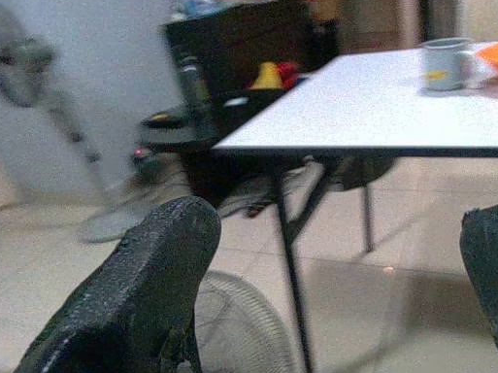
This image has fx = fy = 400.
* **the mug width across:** 77 millimeters
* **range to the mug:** 645 millimeters
